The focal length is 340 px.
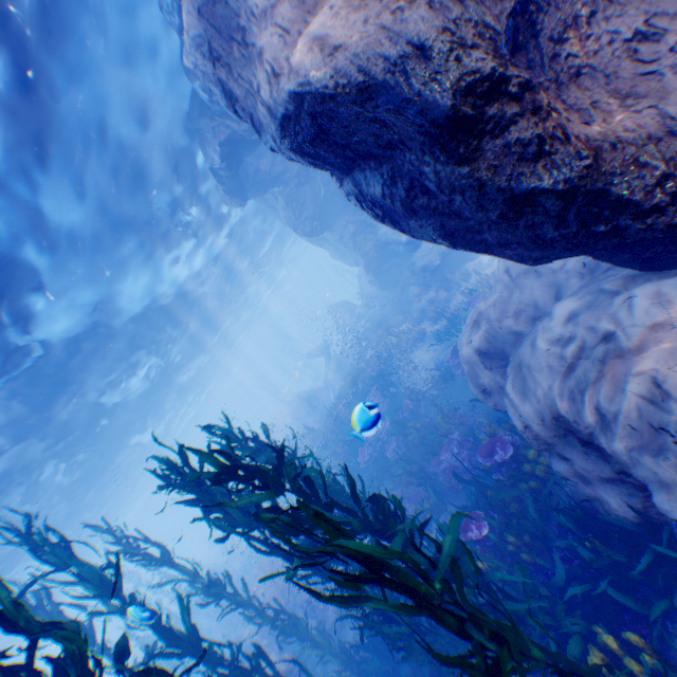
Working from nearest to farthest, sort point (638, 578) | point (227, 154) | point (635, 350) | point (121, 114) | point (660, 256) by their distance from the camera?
point (635, 350)
point (660, 256)
point (638, 578)
point (121, 114)
point (227, 154)

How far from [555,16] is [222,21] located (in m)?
3.80

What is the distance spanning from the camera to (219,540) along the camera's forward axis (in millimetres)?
5926

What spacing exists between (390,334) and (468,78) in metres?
18.1

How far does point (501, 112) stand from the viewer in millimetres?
2518

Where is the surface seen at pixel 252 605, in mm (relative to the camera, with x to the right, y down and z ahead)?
(-2113, 6547, 8297)

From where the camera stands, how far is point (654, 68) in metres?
2.81

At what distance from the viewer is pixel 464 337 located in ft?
24.9

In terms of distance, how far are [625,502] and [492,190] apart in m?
4.11

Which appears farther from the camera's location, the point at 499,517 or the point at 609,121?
the point at 499,517

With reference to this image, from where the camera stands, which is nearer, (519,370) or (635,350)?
(635,350)

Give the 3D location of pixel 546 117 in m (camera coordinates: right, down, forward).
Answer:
(1.54, -1.64, 2.51)

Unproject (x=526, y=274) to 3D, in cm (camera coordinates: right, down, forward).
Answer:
(354, -121, 638)

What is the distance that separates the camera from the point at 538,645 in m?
2.97

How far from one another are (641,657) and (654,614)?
2.41 ft

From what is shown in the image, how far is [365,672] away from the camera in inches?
289

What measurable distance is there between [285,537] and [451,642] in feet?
18.9

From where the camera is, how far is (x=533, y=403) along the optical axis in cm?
448

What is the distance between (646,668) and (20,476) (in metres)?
19.6

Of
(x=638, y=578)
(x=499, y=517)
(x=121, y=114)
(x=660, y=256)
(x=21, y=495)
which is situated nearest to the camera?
(x=660, y=256)

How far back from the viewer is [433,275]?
18.5 m

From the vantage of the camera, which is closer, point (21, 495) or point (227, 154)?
point (227, 154)

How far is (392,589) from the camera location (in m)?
2.50
